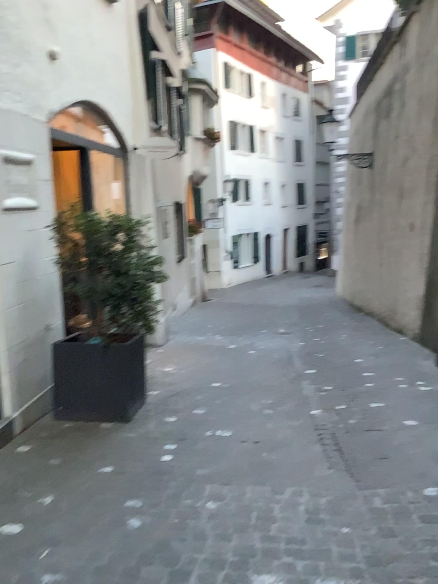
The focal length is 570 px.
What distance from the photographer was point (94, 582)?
2257mm

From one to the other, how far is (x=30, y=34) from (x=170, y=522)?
3.65m

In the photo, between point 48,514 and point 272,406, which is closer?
point 48,514

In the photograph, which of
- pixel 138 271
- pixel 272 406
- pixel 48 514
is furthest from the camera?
pixel 272 406

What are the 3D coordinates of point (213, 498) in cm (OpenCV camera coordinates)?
(-3, 111, 305)

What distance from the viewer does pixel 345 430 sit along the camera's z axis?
410cm

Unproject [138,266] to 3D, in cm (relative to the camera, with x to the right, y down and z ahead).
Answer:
(-63, -20, 445)

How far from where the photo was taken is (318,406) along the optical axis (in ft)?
15.3

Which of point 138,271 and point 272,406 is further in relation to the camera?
point 272,406

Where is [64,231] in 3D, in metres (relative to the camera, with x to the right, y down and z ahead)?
(-1.21, -0.48, 4.48)

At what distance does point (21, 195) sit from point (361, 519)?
318 centimetres

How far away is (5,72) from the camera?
396 centimetres

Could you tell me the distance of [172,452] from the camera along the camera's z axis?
12.2 ft

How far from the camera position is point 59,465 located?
11.4 feet

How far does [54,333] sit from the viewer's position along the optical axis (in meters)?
4.70

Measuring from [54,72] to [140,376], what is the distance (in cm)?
265

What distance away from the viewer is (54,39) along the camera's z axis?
4.81 metres

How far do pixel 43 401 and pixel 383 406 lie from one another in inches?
107

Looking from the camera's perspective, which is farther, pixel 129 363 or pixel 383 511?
pixel 129 363

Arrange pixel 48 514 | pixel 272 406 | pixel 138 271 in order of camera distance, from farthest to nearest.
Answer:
pixel 272 406
pixel 138 271
pixel 48 514

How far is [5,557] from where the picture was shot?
243 centimetres

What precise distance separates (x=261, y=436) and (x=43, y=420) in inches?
66.3

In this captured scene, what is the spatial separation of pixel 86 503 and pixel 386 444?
1.99 metres
